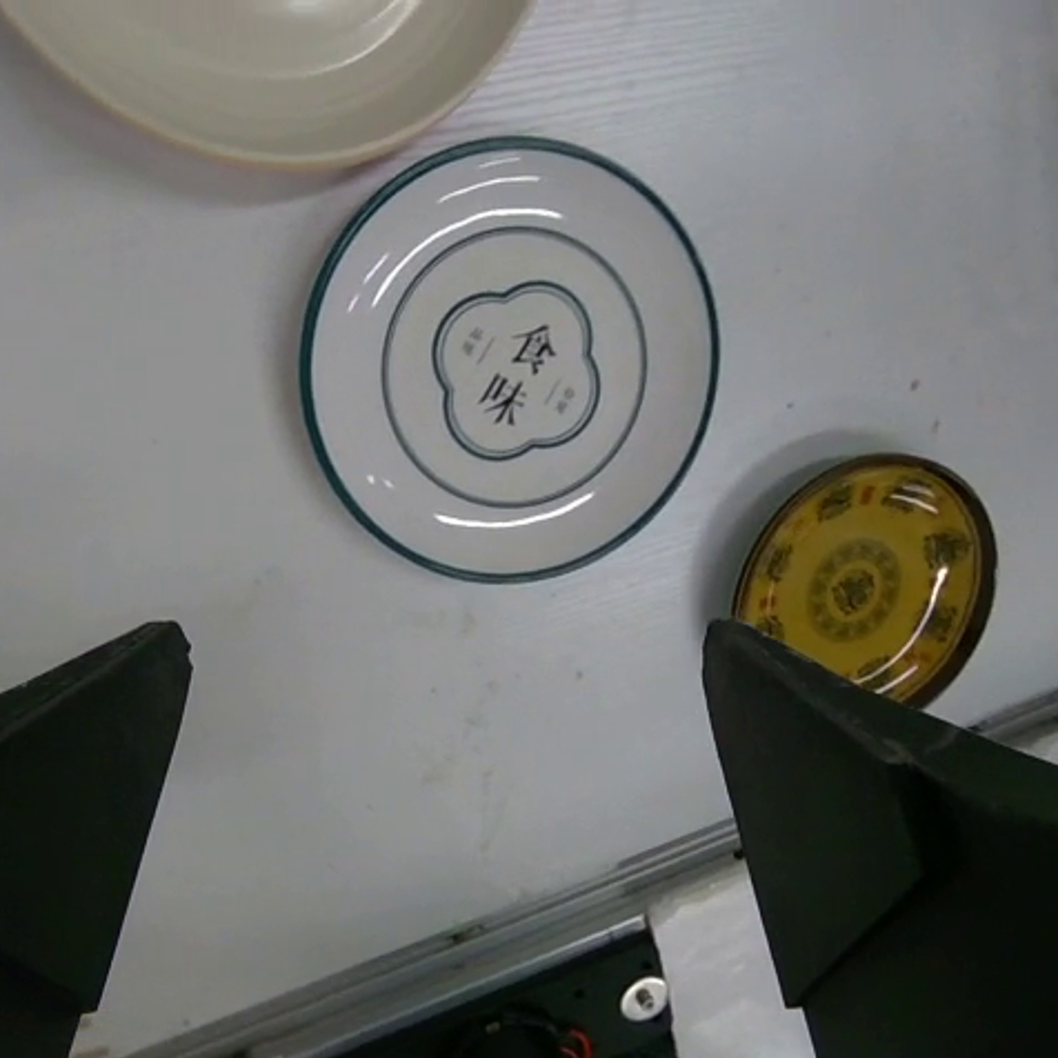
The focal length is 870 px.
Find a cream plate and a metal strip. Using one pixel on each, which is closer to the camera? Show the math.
Cream plate: pixel (507, 376), depth ≈ 36.6 cm
Metal strip: pixel (450, 967), depth ≈ 45.2 cm
Comparison: 36.6 < 45.2
Answer: cream plate
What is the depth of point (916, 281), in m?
0.411
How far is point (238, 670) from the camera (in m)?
0.375
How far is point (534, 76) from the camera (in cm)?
34.0
